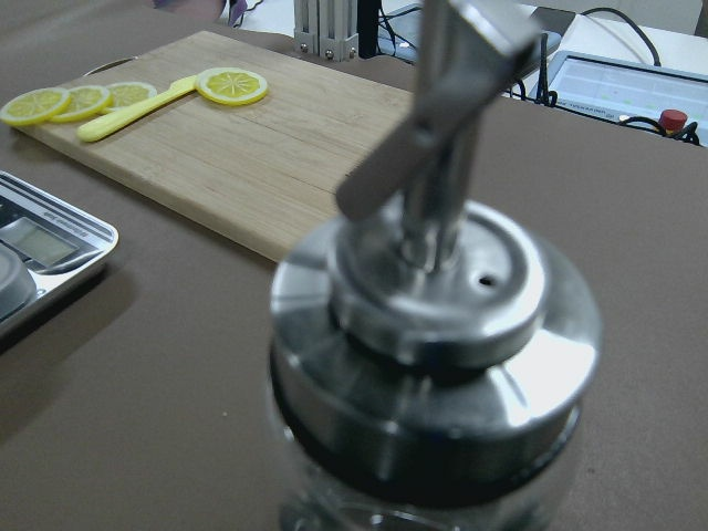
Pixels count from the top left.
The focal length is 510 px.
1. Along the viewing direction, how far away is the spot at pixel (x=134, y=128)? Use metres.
It's 0.413 m away.
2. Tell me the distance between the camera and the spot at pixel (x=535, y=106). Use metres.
Roughly 0.490 m.
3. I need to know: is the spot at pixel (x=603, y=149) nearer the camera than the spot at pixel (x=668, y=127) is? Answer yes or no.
Yes.
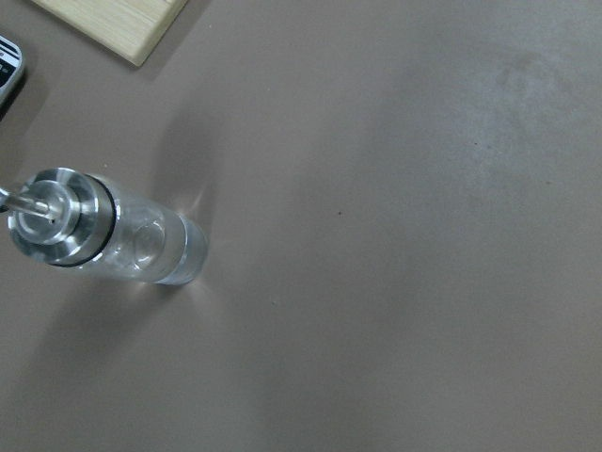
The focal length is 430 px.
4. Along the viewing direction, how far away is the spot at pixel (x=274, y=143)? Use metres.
It's 0.393 m away.
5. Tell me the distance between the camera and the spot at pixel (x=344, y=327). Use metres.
Roughly 0.364 m.
